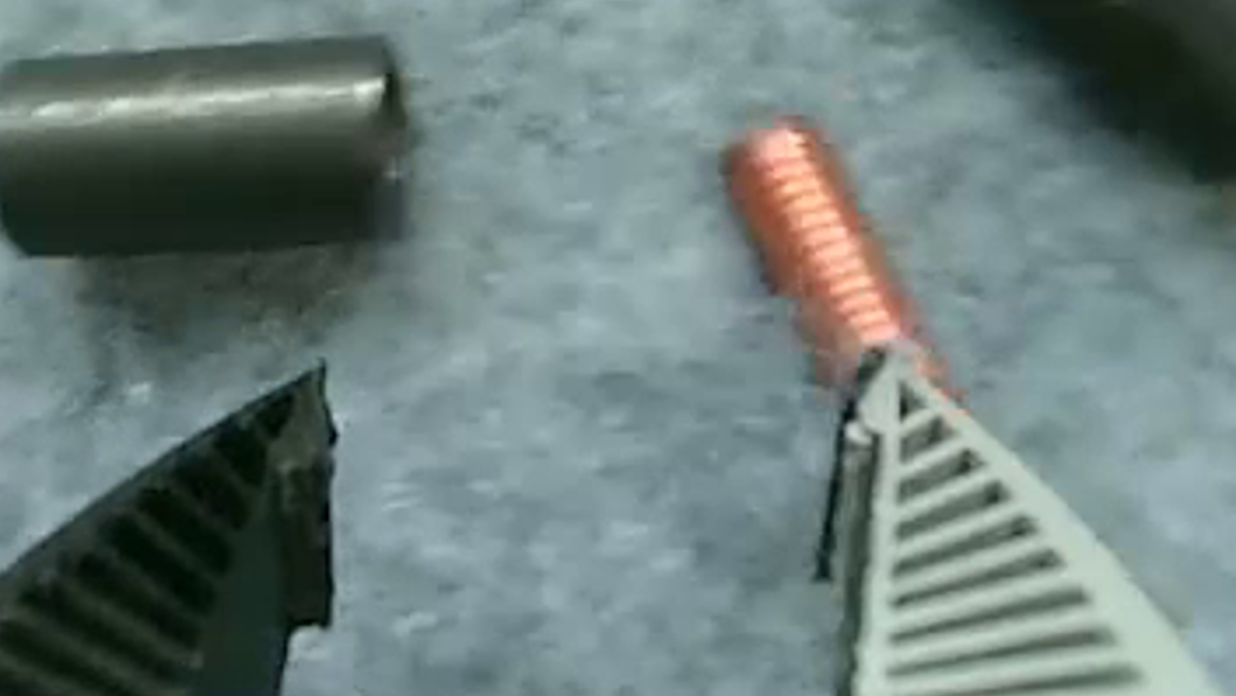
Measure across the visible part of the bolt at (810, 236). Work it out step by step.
Physical span ≈ 2.1 cm
Edges: (757, 129), (868, 351)
Apparent span = √((868 − 757)² + (351 − 129)²) = 248 px
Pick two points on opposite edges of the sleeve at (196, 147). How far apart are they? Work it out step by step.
Physical span ≈ 1.7 cm
Edges: (189, 46), (203, 248)
Apparent span = √((203 − 189)² + (248 − 46)²) = 202 px
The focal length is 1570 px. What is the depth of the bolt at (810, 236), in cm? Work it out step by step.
Depth = focal length × physical span ÷ apparent span = 1570 × 2.1 ÷ 248 = 13.3 cm
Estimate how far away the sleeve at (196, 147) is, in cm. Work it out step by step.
Depth = focal length × physical span ÷ apparent span = 1570 × 1.7 ÷ 202 = 13.2 cm
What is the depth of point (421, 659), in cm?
13.8
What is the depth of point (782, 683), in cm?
13.3
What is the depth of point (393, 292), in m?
0.142
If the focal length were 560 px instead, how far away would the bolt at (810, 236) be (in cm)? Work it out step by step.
Depth = focal length × physical span ÷ apparent span = 560 × 2.1 ÷ 248 = 4.7 cm
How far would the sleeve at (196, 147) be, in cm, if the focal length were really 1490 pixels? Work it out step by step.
Depth = focal length × physical span ÷ apparent span = 1490 × 1.7 ÷ 202 = 12.5 cm
